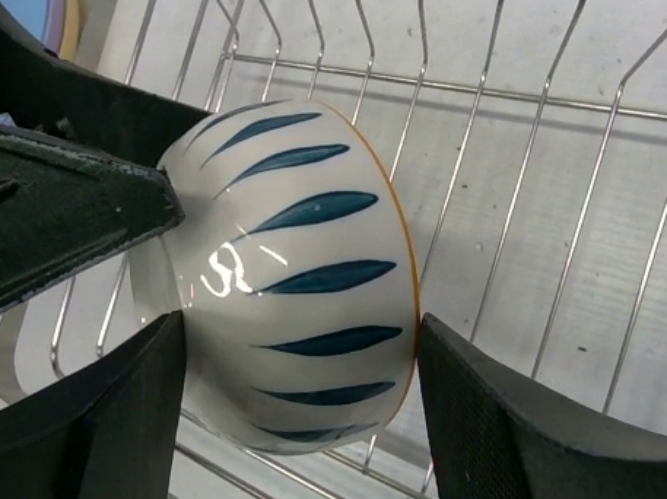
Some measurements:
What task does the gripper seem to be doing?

Handling a bowl at a wire rack

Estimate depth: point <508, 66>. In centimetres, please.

30.3 cm

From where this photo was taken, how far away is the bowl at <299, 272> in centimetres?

13.5 cm

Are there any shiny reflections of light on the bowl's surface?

Yes, bright white reflections show on its glossy surface.

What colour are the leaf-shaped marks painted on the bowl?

The marks are dark blue.

